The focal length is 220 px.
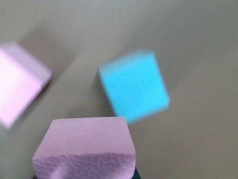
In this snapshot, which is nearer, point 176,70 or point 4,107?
point 4,107

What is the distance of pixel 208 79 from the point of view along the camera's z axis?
0.999 ft

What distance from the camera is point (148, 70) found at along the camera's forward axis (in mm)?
229

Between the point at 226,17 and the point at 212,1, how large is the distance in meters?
0.03

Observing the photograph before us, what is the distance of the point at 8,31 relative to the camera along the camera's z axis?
0.842 feet

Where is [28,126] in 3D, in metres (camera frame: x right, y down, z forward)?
(-0.124, 0.051, 0.288)

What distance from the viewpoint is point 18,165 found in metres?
0.30

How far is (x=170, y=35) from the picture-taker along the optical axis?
0.932ft

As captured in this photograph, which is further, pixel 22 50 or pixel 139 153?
pixel 139 153

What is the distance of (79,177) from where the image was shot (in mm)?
120

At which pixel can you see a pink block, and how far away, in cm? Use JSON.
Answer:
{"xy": [85, 165], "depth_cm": 12.0}

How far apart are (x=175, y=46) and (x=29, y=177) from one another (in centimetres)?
27.5

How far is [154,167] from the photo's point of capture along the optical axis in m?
0.33

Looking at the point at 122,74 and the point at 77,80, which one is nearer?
the point at 122,74

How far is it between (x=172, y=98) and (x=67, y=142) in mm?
201

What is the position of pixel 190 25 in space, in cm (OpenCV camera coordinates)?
(9.1, -8.3, 28.4)

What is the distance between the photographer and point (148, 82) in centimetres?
23.2

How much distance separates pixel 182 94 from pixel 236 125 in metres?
0.10
